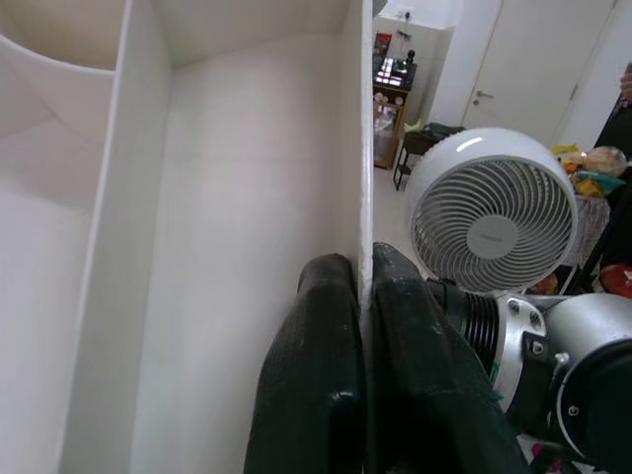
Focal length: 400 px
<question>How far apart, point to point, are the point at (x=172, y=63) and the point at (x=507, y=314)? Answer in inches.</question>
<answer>Roughly 8.0 inches.</answer>
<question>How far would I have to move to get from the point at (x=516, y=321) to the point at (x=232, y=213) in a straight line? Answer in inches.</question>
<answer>It's about 6.4 inches.</answer>
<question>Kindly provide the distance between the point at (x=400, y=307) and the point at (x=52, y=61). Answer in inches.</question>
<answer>It's about 6.4 inches.</answer>
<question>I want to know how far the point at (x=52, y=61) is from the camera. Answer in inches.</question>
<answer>It's about 6.0 inches away.</answer>
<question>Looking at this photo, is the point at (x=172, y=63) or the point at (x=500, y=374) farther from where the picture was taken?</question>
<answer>The point at (x=500, y=374) is the farther one.</answer>
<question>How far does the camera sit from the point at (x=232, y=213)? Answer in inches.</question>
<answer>The camera is 5.4 inches from the point at (x=232, y=213).</answer>
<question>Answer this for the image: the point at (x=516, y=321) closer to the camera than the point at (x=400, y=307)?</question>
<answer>no</answer>
